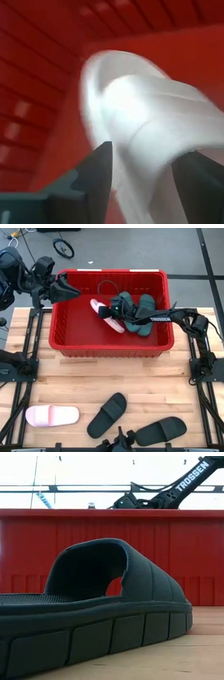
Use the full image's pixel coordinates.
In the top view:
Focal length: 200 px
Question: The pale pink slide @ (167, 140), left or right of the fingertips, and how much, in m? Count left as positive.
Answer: -0.010

